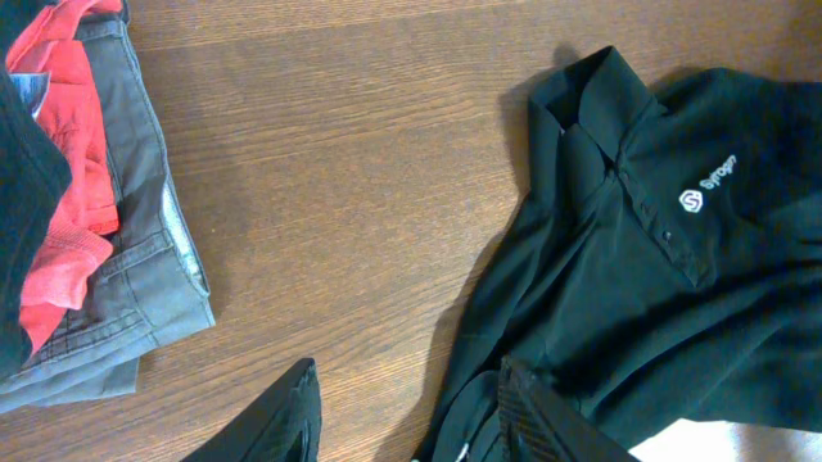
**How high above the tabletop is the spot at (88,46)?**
1.8in

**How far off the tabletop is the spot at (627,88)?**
1.3in

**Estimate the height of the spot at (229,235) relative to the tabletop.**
0.0in

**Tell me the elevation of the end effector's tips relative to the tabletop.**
9.2in

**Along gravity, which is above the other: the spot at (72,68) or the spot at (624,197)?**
The spot at (72,68)

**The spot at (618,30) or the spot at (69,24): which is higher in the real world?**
The spot at (69,24)

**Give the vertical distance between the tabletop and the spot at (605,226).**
0.8in

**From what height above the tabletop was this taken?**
13.0in

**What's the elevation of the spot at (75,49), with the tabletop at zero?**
2.0in

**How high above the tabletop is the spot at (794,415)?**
0.7in

